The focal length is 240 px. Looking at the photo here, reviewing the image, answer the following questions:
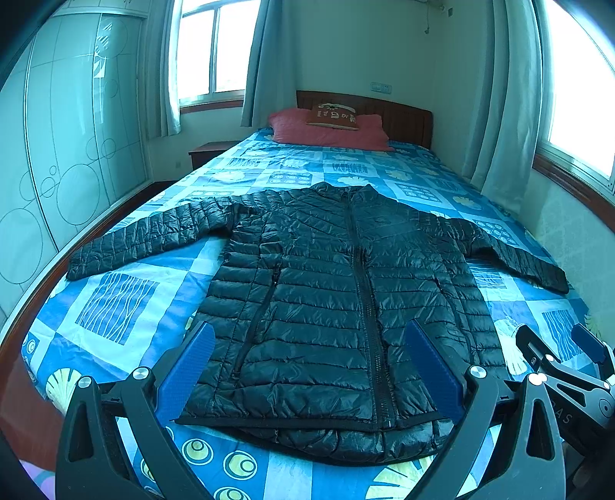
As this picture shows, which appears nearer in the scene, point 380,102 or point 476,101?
point 476,101

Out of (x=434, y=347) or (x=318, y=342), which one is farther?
(x=318, y=342)

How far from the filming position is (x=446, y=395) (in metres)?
0.064

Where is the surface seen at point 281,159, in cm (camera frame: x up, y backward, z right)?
(48.5, -106.9, -13.7)

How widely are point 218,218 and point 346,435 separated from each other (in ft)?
1.545

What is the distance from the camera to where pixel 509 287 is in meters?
0.430

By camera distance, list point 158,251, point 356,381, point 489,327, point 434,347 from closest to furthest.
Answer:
point 434,347 → point 356,381 → point 489,327 → point 158,251

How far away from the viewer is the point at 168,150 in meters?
1.867

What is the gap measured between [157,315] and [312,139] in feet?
4.644

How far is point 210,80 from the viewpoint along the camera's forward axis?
1.581 m

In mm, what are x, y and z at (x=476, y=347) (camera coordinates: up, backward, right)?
(-143, -294, 271)

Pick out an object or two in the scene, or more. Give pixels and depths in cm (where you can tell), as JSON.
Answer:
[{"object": "wardrobe", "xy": [58, 154]}, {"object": "red pillow", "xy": [327, 129], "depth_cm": 141.6}, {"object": "wooden headboard", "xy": [404, 115], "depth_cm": 158.7}, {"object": "blue patterned sheet", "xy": [127, 300], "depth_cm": 31.7}, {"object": "nightstand", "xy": [210, 152], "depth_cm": 158.7}, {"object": "black quilted puffer jacket", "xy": [327, 292], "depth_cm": 36.2}]

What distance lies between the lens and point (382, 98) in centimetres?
156.8

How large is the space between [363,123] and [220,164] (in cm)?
108.1

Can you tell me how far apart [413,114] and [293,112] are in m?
0.993

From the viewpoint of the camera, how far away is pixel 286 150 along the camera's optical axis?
124.5cm

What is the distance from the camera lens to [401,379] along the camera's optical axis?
24.0cm

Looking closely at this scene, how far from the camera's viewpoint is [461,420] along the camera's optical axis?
0.045 metres
